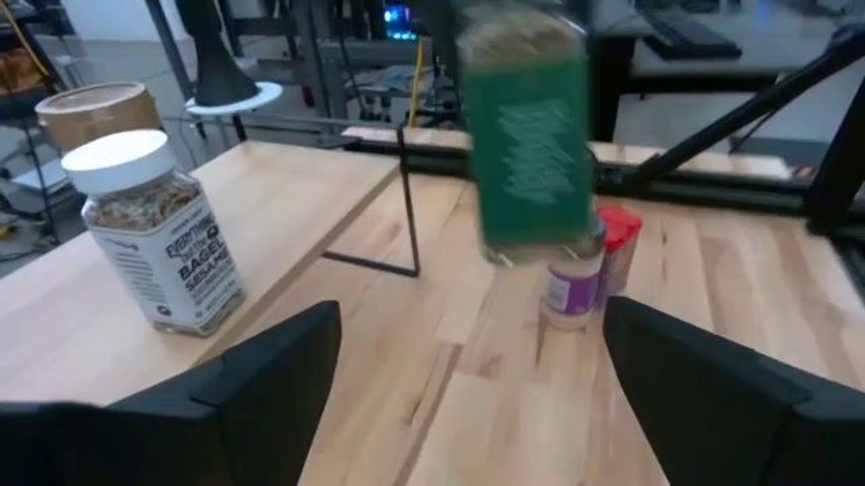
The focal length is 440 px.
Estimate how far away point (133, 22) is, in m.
4.025
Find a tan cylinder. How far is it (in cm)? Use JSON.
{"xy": [91, 112], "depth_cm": 24.8}
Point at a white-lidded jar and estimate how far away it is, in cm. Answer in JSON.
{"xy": [145, 211], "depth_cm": 20.4}
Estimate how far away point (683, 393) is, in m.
0.078
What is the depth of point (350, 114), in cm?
316.5
